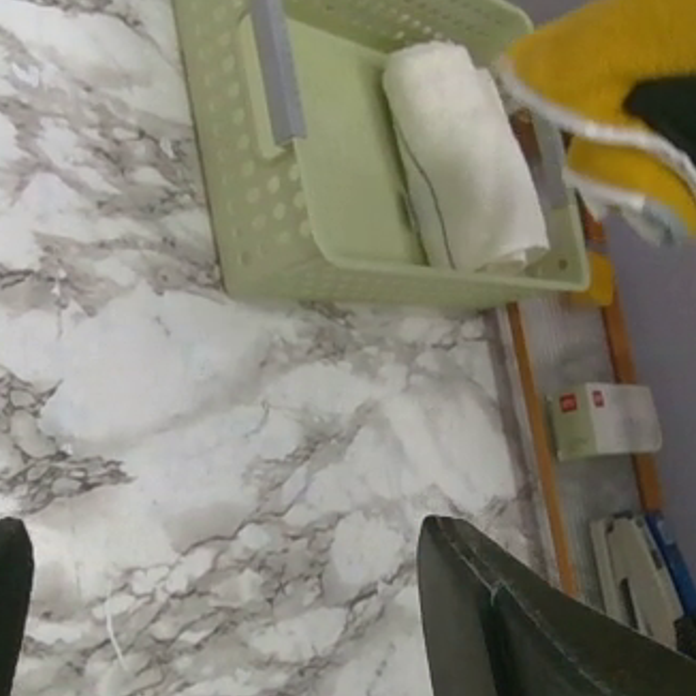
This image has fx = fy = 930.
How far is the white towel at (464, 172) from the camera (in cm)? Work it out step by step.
Real size: about 16.4 cm
Edges: (422, 45), (498, 272)
Apparent size = sqrt((498 - 422)^2 + (272 - 45)^2) = 239 px
Depth = focal length * real size / apparent size = 930 * 16.4 / 239 = 63.8 cm
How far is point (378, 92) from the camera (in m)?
0.65
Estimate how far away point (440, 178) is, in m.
0.62
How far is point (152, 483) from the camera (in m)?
0.45
